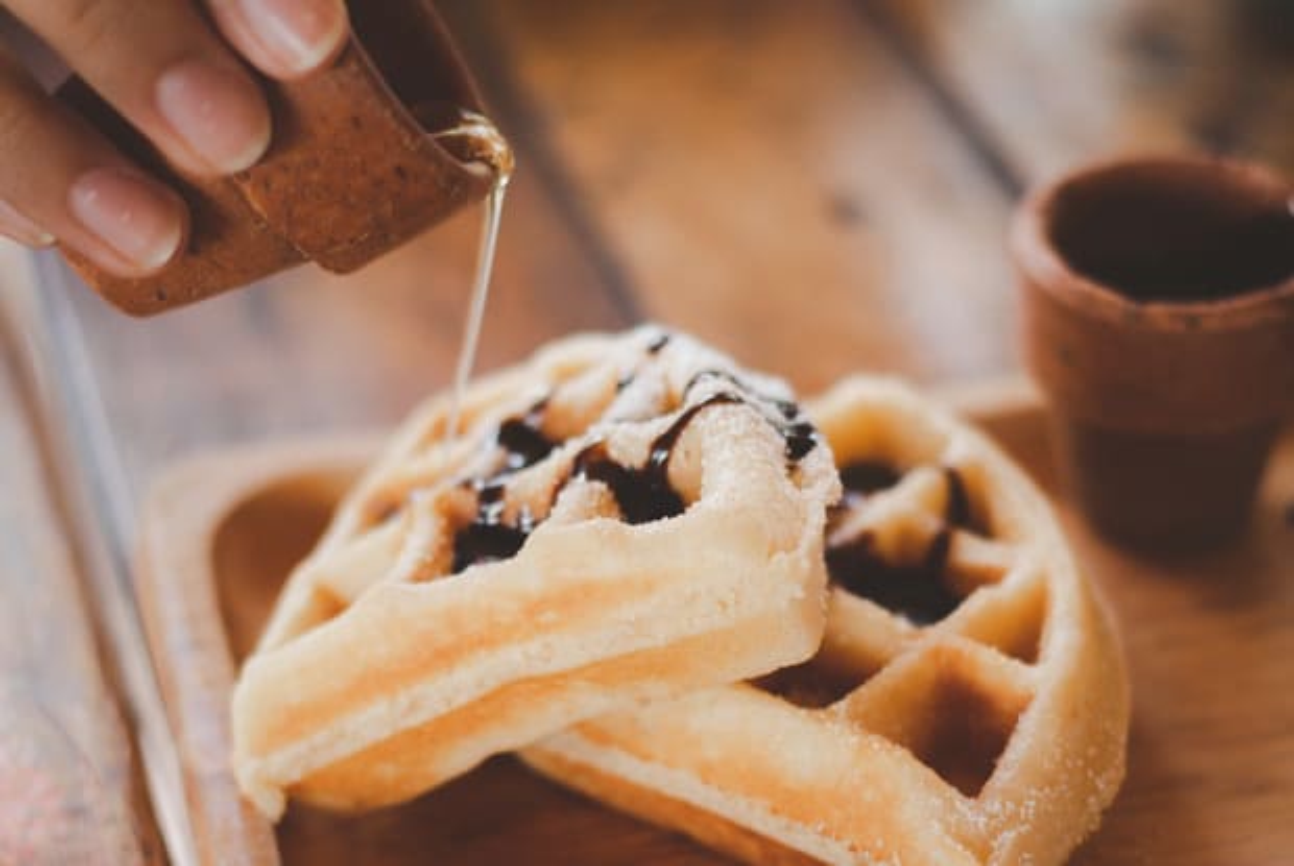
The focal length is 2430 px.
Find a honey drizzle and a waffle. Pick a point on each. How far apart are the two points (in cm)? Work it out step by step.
Honey drizzle: at (499, 167), depth ≈ 29.8 cm
Waffle: at (539, 570), depth ≈ 29.2 cm
Gap in the image plane ≈ 4.9 cm
Depth gap = 29.8 - 29.2 = 0.6 cm
Total distance = √(gap in the image plane² + depth gap²) = √(4.9² + 0.6²) = 4.9 cm
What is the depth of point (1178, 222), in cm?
36.7
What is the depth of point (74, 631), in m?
0.372
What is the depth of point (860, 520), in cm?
33.4
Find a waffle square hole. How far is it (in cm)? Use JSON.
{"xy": [946, 716], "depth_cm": 31.8}
